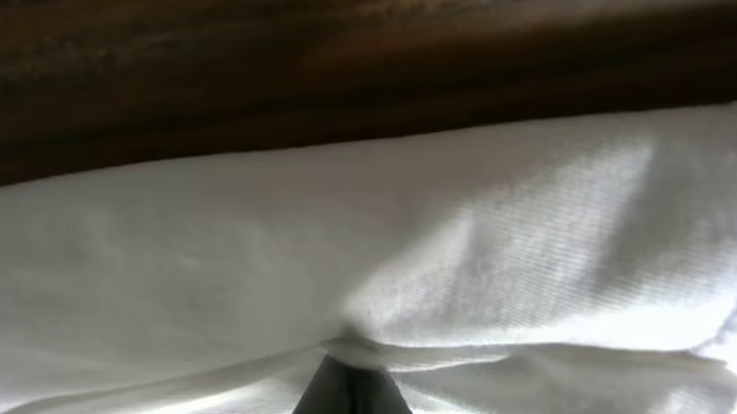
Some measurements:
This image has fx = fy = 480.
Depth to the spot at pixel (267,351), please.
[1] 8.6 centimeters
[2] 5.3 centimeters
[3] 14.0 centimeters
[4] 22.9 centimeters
[1] 8.6 centimeters
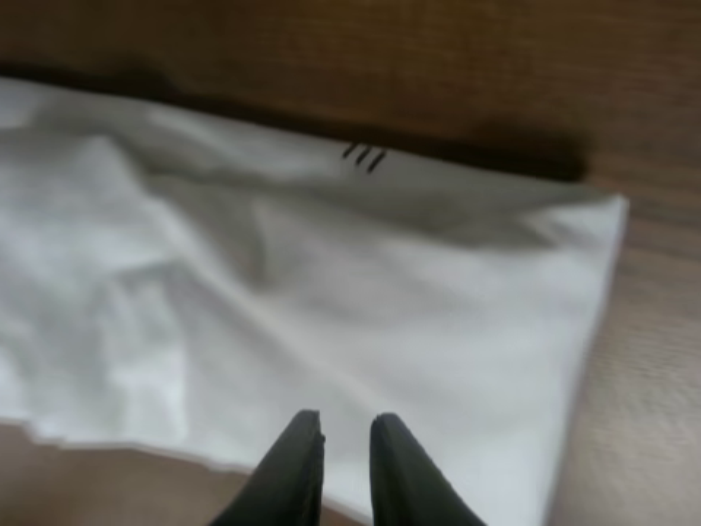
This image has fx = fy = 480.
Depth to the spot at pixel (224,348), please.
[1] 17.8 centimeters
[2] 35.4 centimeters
[1] 17.8 centimeters
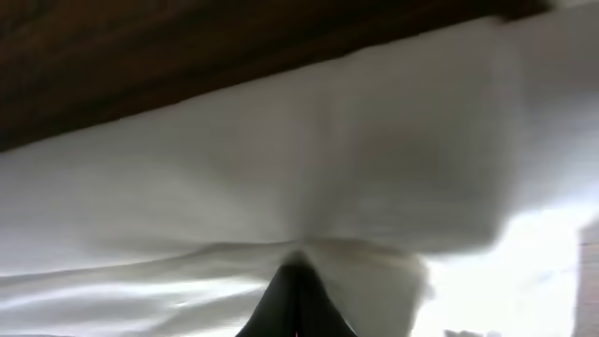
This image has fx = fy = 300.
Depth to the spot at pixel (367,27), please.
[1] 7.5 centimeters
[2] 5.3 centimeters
[2] 5.3 centimeters
